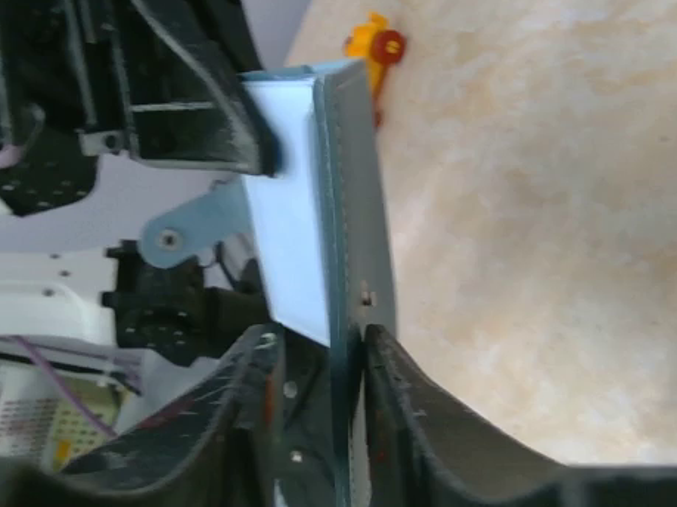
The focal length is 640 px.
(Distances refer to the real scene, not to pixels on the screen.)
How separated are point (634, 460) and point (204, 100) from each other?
0.23 meters

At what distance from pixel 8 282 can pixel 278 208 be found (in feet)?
1.07

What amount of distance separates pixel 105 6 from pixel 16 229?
0.59 metres

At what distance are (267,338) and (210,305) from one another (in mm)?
416

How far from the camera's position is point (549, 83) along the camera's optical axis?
14.78 inches

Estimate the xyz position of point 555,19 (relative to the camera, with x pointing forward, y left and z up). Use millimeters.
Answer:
(384, -131, 141)

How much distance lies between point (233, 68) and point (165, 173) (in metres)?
0.58

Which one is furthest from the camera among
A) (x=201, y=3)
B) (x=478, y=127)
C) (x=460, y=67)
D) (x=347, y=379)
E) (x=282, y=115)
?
(x=460, y=67)

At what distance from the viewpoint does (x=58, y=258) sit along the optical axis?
0.49 m

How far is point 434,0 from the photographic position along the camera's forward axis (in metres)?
0.50

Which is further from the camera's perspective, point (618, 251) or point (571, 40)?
point (571, 40)

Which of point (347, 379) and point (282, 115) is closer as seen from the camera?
point (347, 379)

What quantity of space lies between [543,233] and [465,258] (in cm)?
6.1

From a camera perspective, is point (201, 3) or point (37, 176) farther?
point (37, 176)

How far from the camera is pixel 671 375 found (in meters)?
0.27

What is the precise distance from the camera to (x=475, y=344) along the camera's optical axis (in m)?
0.37

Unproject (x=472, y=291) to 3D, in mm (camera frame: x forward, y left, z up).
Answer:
(386, -81, -23)

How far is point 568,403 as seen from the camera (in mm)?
312

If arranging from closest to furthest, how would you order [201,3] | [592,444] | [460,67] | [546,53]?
[201,3], [592,444], [546,53], [460,67]

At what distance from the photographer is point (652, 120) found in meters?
0.31

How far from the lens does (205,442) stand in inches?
3.15

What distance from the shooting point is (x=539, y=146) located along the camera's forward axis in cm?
37.0

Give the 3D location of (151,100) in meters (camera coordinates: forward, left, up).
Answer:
(0.258, 0.076, 0.062)
